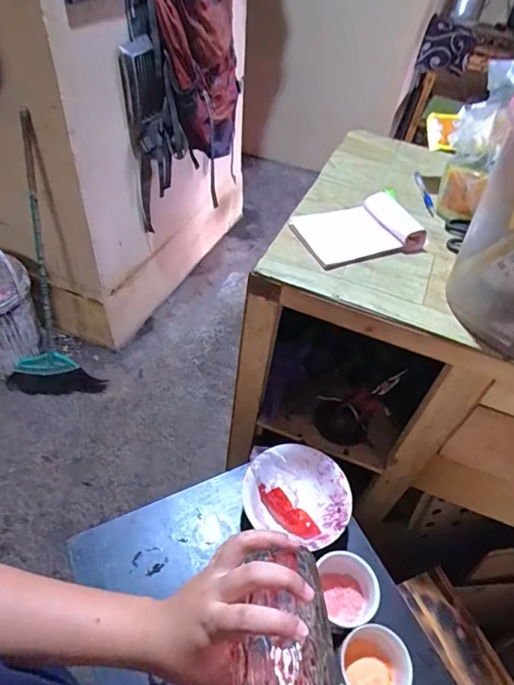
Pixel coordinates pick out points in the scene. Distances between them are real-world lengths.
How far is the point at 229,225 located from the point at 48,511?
58.70 inches

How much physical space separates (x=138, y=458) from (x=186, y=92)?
1127 millimetres

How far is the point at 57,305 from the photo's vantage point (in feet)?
5.098

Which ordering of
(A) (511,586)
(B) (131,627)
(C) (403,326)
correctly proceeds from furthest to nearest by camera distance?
(A) (511,586), (C) (403,326), (B) (131,627)

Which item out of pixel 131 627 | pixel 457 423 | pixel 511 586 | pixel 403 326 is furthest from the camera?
pixel 511 586

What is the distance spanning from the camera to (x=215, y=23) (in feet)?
4.699

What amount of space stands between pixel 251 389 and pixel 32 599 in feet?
1.433

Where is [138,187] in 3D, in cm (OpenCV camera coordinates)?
(-38.7, -50.4, 148.6)

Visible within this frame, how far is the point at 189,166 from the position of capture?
158.0 centimetres

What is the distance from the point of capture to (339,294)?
584 millimetres

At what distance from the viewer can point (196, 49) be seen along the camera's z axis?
132.2 centimetres

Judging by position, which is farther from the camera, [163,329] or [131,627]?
[163,329]

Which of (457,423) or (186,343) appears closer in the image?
(457,423)

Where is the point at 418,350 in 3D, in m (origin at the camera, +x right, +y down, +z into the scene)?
(0.207, 0.011, 0.584)

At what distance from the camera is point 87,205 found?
140.9 centimetres

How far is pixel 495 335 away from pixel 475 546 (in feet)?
1.965

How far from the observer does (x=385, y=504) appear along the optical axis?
0.839 metres

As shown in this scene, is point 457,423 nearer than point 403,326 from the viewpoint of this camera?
No

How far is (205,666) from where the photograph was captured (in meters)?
0.339

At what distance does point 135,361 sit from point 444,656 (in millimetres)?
1305

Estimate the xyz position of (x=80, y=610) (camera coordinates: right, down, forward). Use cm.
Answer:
(-14.0, 21.2, 35.8)

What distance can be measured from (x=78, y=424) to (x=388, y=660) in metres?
1.223

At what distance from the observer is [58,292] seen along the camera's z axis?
1.517m
